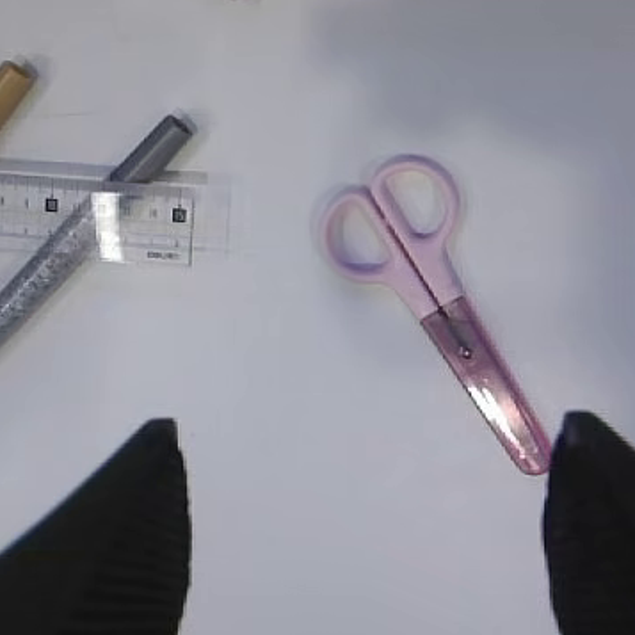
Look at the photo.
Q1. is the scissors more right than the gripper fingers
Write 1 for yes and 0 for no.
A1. 1

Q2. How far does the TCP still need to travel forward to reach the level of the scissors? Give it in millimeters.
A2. 186

